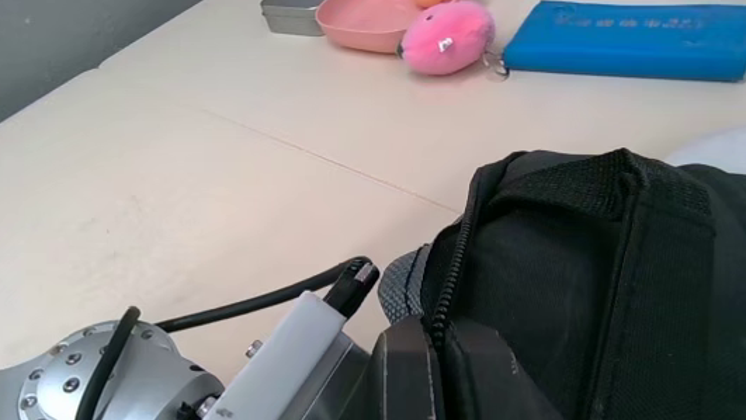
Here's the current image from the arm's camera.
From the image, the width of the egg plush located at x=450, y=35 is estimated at 5.4 cm.
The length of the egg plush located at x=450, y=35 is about 7.7 cm.
